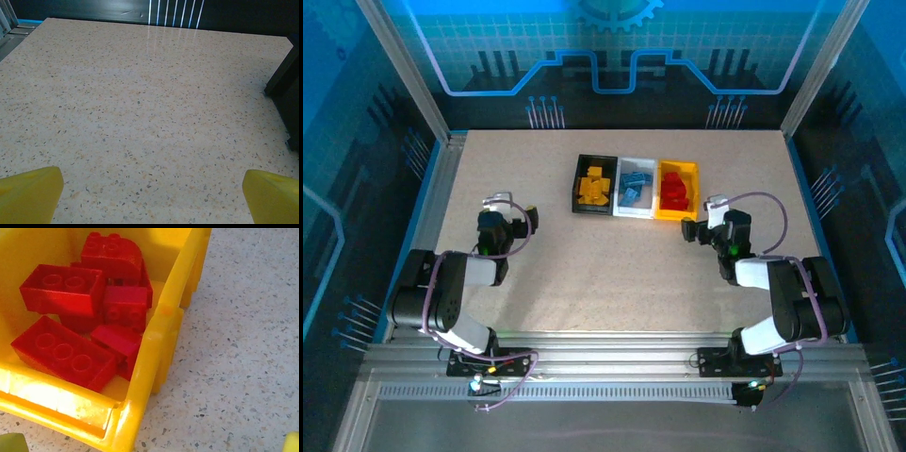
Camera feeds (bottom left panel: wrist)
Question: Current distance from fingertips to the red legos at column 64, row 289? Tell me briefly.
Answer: 12.6 cm.

